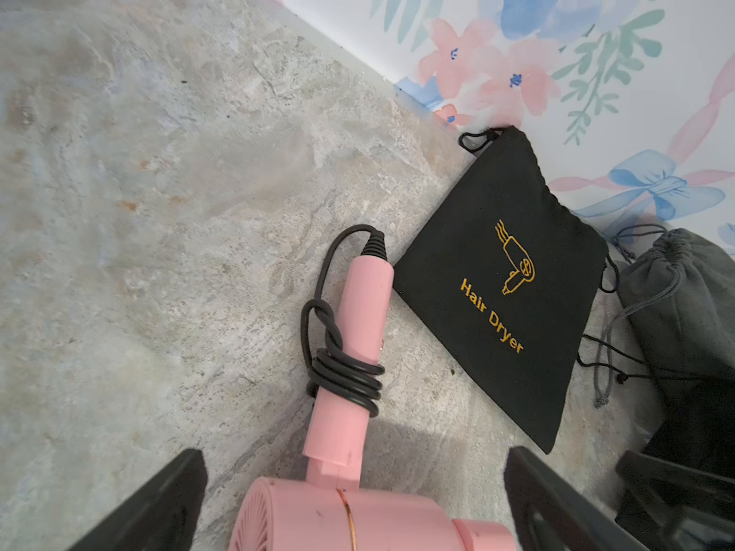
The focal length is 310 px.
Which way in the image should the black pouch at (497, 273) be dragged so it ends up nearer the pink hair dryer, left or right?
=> left
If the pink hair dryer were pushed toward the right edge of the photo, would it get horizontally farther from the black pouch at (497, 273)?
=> no
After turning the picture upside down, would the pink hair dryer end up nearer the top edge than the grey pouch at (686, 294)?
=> yes
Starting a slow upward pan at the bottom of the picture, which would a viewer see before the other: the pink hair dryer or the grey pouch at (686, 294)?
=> the pink hair dryer
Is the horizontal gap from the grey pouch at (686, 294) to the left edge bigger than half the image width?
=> yes
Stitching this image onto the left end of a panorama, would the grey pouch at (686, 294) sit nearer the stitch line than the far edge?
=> yes
